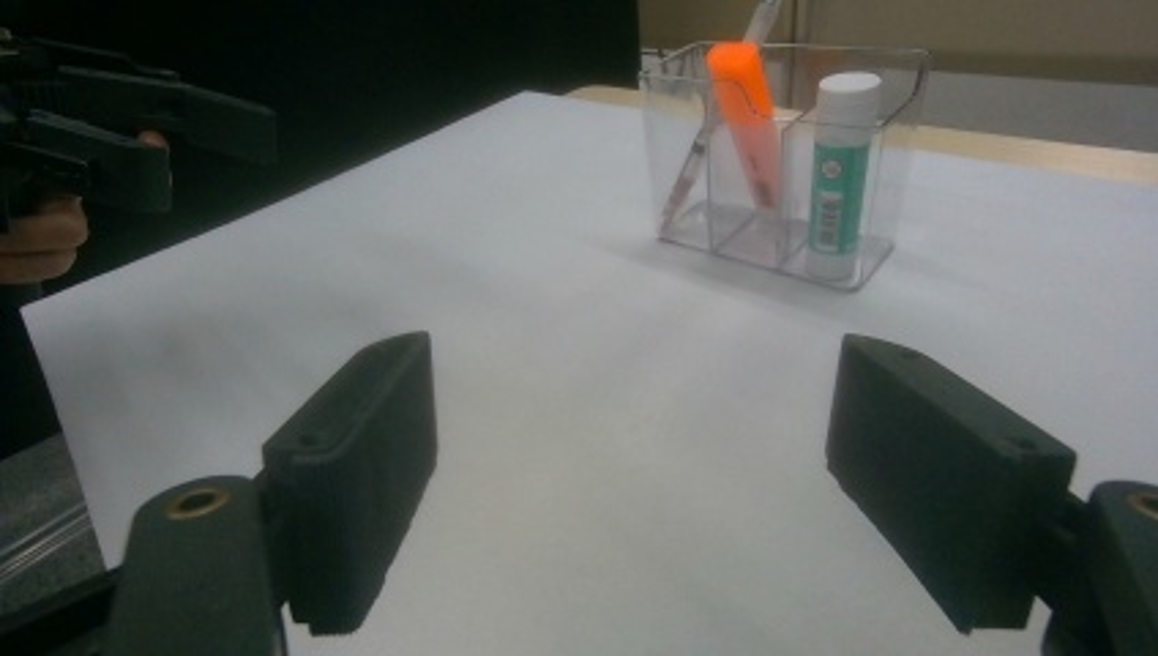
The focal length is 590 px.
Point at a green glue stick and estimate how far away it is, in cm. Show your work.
Position in the image: (850, 88)
Edges: (826, 276), (851, 76)
Span in the image = √((851 − 826)² + (276 − 76)²) = 202 px
True span ≈ 9.5 cm
Distance = focal length × true span / span in the image = 590 × 9.5 / 202 = 27.7 cm
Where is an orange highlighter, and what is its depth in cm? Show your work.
Position in the image: (733, 58)
Edges: (729, 44), (775, 210)
Span in the image = √((775 − 729)² + (210 − 44)²) = 172 px
True span ≈ 8.3 cm
Distance = focal length × true span / span in the image = 590 × 8.3 / 172 = 28.5 cm
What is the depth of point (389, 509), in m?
0.08
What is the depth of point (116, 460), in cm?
28.9
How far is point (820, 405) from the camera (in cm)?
24.9
